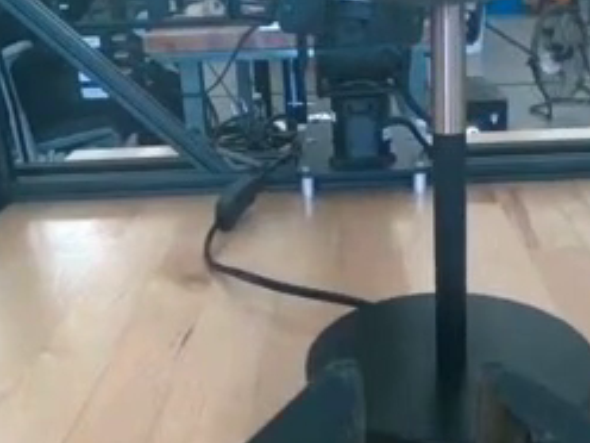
### Tell me by how much the point at (110,177) is farther from the camera than the point at (191,360). Measure in cm.
31.4

### what depth is the point at (277,289) at
Measure in cm.
53.4

### Tell me how far into the scene the point at (53,113) sits, measured from the camera. Measure in cm.
227.4

